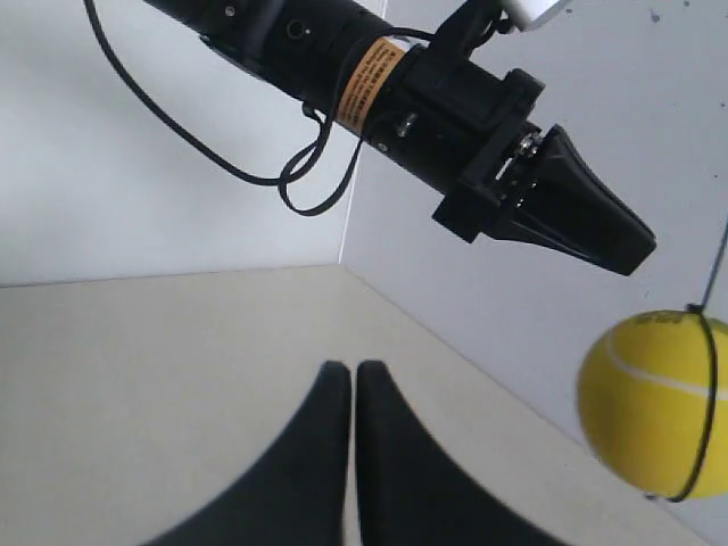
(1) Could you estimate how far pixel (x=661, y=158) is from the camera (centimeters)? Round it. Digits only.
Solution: 51
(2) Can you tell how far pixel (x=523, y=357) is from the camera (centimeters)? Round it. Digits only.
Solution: 65
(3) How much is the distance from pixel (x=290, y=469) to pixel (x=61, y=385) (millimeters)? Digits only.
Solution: 543
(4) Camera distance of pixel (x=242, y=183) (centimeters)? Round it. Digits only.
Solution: 82
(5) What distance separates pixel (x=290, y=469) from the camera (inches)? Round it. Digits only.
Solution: 3
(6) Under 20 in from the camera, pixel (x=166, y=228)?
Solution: no
